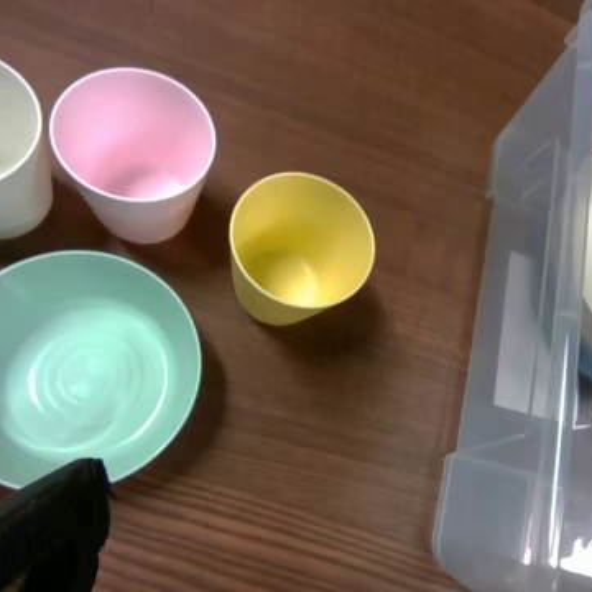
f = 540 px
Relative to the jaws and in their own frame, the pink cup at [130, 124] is 5 in to the left, 1 in up and 10 in forward.
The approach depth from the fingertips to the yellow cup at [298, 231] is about 10 in.
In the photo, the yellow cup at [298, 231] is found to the left of the gripper.
